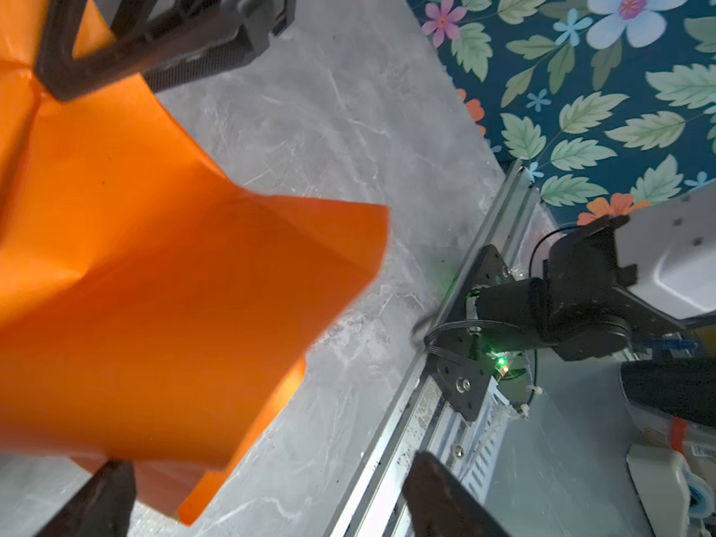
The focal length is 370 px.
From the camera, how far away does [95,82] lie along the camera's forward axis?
121 mm

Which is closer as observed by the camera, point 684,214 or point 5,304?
point 5,304

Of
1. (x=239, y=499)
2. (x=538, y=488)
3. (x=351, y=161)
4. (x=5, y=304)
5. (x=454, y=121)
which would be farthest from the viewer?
(x=454, y=121)

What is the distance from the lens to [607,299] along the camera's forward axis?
0.317m

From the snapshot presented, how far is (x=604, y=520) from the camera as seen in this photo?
0.529 meters

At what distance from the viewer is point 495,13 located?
0.564 m

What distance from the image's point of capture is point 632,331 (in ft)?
1.075

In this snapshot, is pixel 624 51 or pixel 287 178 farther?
pixel 624 51

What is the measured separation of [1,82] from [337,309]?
0.142 meters

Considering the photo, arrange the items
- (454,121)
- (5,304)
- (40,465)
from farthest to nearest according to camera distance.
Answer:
(454,121) > (40,465) > (5,304)

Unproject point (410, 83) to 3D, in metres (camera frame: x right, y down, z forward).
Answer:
(0.059, -0.215, 0.483)

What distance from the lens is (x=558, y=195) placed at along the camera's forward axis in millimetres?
665

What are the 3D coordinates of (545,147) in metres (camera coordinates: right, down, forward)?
(0.271, -0.171, 0.635)

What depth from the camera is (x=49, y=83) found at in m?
0.117

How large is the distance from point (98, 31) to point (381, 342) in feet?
0.915

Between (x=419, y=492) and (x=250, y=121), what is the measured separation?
26.5 centimetres

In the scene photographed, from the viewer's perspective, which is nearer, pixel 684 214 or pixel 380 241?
pixel 380 241

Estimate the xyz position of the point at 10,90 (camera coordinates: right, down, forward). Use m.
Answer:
(-0.125, -0.061, 0.109)

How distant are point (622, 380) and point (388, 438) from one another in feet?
1.744

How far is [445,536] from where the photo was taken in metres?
0.085

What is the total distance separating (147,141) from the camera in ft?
0.458

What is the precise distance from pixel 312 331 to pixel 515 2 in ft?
2.033

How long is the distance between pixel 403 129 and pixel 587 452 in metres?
0.445
